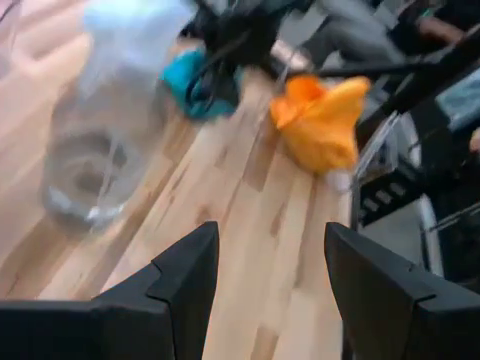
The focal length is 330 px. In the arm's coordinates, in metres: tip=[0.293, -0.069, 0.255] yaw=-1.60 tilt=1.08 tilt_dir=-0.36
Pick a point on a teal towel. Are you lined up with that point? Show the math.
Teal towel: at (178, 73)
Spot straight below the gripper: (104, 355)
Error right in the picture ≈ 0.004 m
Error up in the picture ≈ 0.384 m
Picture right, in the arm's axes = (cos(yaw), sin(yaw)) = (cos(-1.60), sin(-1.60)) = (-0.029, -1.000)
Picture up, in the arm's axes = (-sin(yaw), cos(yaw)) = (1.000, -0.029)
Move = error right * picture right + error up * picture up = 0.004 * (-0.029, -1.000) + 0.384 * (1.000, -0.029) = (0.384, -0.015) m
Goal = tip + move = (0.293, -0.069) + (0.384, -0.015) = (0.677, -0.084) m
Distance to move = sqrt(0.384^2 + (-0.015)^2) = 0.384 m
Lined up (within 0.02 m)? 0.384 >= 0.02, so no
